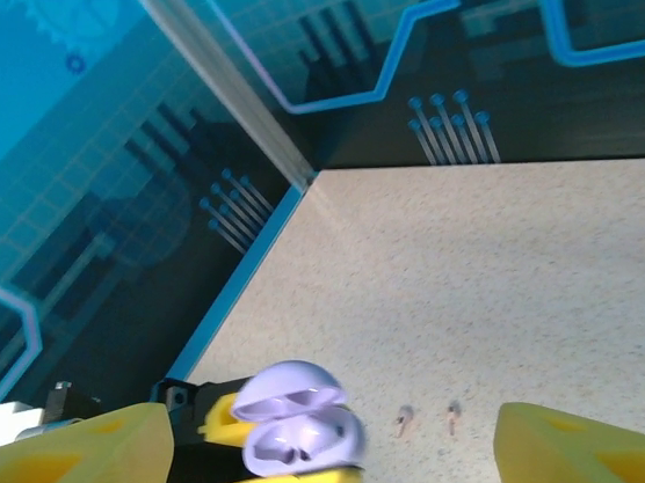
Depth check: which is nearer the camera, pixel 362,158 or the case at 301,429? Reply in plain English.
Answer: Between pixel 362,158 and the case at 301,429, the one that comes first in depth is the case at 301,429.
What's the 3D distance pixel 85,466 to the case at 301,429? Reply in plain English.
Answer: The real-world distance between pixel 85,466 and the case at 301,429 is approximately 0.118 meters.
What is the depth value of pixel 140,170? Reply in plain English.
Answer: Pixel 140,170 is at a depth of 0.761 meters.
